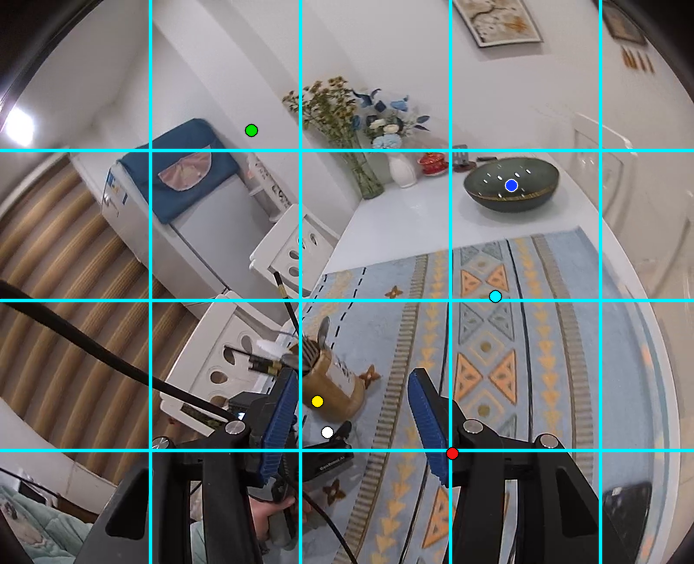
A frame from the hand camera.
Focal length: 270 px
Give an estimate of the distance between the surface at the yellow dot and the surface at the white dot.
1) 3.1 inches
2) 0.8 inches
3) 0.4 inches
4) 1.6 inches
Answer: 1
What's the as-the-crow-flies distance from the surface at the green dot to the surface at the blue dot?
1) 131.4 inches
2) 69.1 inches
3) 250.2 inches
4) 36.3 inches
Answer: 4
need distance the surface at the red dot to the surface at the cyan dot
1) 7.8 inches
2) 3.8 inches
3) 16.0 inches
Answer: 3
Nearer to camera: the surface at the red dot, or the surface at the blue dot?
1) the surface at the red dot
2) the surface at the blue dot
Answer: 1
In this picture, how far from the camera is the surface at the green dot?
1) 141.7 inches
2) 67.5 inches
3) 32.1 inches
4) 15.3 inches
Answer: 3
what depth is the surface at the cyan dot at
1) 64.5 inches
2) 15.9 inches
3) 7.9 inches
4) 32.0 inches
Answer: 2
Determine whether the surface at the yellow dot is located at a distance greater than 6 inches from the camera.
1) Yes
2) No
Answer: 1
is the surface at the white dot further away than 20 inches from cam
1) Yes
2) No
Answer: 2
